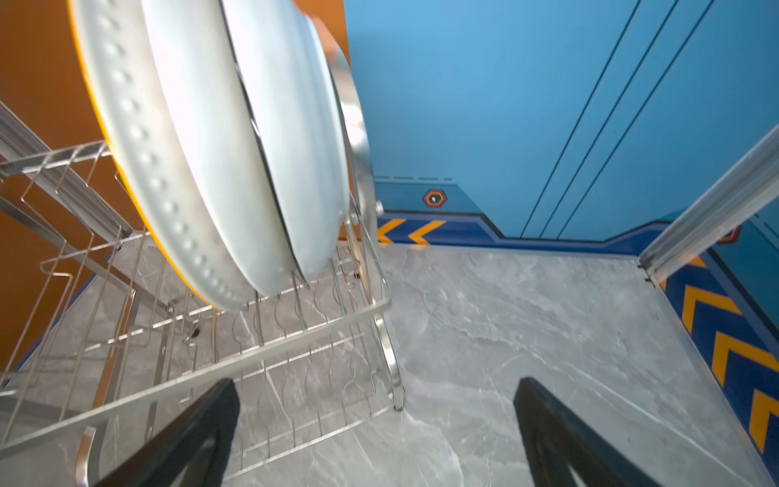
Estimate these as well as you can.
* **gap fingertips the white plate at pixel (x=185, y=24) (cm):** 14.0
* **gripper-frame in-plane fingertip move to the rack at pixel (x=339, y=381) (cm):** 6.1 to the left, 30.3 down
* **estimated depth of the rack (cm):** 43.6
